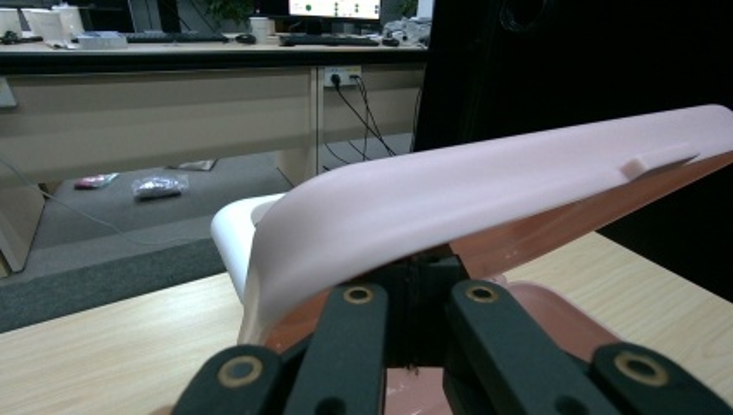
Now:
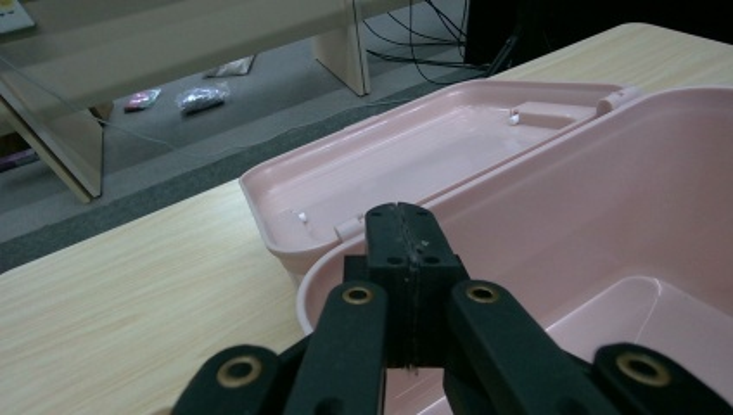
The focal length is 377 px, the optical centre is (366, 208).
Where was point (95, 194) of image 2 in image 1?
[17, 269]
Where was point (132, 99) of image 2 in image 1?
[86, 178]
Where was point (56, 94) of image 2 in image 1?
[11, 166]
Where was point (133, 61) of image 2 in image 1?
[103, 148]
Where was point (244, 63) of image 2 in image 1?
[207, 161]
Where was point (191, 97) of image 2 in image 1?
[148, 184]
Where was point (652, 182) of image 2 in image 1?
hidden
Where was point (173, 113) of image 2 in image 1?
[126, 196]
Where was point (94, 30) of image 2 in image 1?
[73, 117]
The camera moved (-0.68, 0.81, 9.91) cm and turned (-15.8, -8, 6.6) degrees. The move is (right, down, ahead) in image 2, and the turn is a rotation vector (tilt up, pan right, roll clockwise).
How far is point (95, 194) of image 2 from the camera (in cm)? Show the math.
Match in image 1: (17, 269)
Lens distortion: small
Corrected for the turn = (17, 269) rotated by (15.8, 8, -6.6) degrees = (111, 196)
Parallax in x = 111 − 95 = 16 px
Pixels from centre = 111 − 366 = -255 px
Depth = (focal length × move right − pixels from centre × move ahead) / parallax = (377 × (-0.68) − (-255) × 9.91) / 16 = (-256.36 − (-2527.05)) / 16 = 2270.69 / 16 = 141.9 cm
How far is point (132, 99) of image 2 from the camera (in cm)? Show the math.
Match in image 1: (86, 178)
Lens distortion: small
Corrected for the turn = (86, 178) rotated by (15.8, 8, -6.6) degrees = (142, 105)
Parallax in x = 142 − 132 = 10 px
Pixels from centre = 142 − 366 = -224 px
Depth = (focal length × move right − pixels from centre × move ahead) / parallax = (377 × (-0.68) − (-224) × 9.91) / 10 = (-256.36 − (-2219.84)) / 10 = 1963.48 / 10 = 196.3 cm
